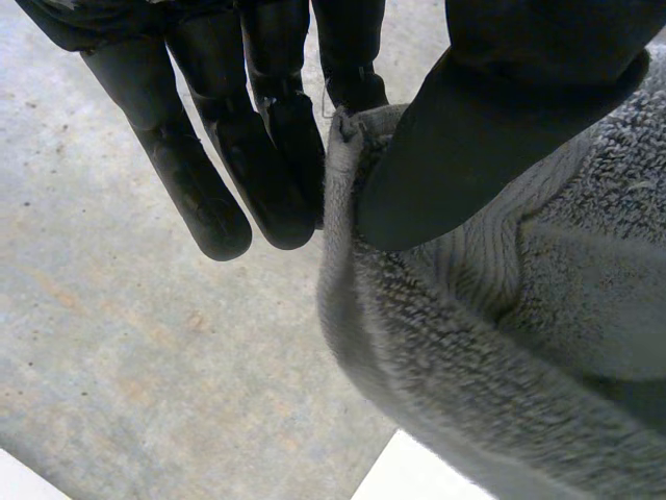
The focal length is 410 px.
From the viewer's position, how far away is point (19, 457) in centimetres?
62.0

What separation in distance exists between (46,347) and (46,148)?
1.082 ft

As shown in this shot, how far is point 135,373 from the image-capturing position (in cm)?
67.1

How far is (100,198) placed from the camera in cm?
69.1

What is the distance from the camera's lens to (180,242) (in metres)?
0.71

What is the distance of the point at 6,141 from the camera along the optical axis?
0.67 meters

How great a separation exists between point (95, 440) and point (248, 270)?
1.187 ft

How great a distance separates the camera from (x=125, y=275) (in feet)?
2.25

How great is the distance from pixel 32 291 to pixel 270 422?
44.4 centimetres

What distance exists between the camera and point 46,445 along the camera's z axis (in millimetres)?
631

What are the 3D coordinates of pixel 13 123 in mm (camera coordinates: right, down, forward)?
(-535, -217, 675)

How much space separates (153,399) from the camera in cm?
67.1

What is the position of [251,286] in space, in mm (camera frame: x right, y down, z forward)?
(-147, 60, 728)

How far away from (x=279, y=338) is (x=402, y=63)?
613 mm

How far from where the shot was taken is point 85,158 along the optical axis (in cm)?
69.3

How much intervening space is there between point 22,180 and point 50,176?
0.137 ft

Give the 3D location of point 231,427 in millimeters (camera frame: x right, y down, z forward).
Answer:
(-174, 296, 692)

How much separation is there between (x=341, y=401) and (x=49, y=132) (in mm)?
687
